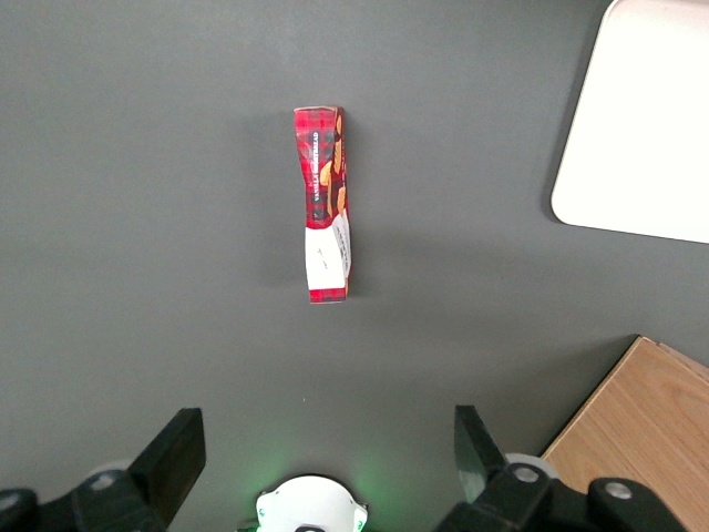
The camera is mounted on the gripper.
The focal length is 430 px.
Q1. Should the arm shift up or down, in the image from its camera, to be aimed at the red cookie box at (x=325, y=205)? Answer in a sentence.
A1. Judging by the wrist camera, the tool tip reaches alignment with the red cookie box at (x=325, y=205) by moving up.

Q2. gripper pushed 50 centimeters where it points... still short of the red cookie box at (x=325, y=205)? Reply YES or NO.
A2. NO

Q3. Which direction and how far sideways to align the fingertips with the red cookie box at (x=325, y=205)? Answer in a sentence.
A3. The side-to-side move that centers the gripper on the red cookie box at (x=325, y=205) is 2.2 centimeters left.

